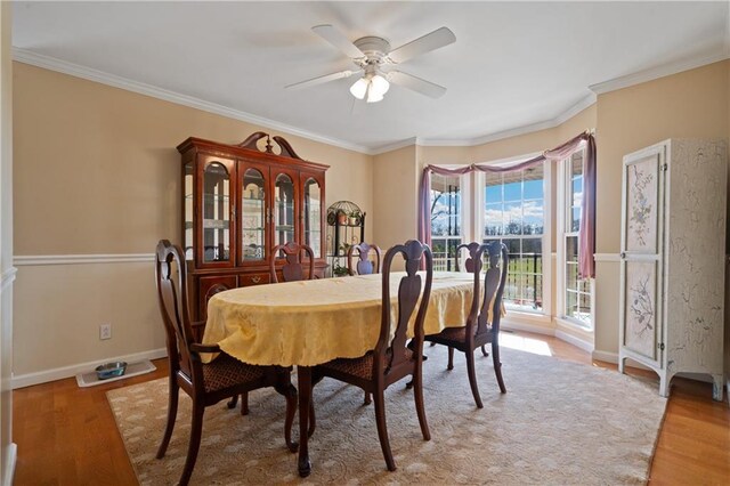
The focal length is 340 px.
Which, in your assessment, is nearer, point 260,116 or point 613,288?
point 613,288

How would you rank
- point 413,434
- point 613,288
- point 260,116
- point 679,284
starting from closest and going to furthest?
point 413,434
point 679,284
point 613,288
point 260,116

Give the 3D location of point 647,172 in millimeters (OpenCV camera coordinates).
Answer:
(2114, -525, 2566)

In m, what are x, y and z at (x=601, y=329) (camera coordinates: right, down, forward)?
(2.17, 0.79, 3.14)

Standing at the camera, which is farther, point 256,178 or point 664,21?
point 256,178

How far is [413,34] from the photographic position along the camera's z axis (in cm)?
232

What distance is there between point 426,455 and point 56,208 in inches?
125

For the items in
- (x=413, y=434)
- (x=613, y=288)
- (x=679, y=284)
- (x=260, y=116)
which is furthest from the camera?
(x=260, y=116)

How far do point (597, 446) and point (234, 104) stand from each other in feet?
13.0

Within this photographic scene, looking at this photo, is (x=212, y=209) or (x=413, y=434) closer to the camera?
(x=413, y=434)

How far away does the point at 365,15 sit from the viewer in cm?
212

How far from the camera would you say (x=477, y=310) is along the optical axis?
2.28 m

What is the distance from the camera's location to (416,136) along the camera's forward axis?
4.61 m

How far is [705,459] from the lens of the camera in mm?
1708

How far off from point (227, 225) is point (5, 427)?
2.03 m

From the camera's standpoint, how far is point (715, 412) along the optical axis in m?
2.16

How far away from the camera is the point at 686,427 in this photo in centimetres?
200

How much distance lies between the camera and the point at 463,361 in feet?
10.2

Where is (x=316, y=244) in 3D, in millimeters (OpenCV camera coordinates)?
(-575, 20, 4066)

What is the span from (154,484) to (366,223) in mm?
4087

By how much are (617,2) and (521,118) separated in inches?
75.1

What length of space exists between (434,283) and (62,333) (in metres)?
2.92

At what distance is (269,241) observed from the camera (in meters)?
3.58
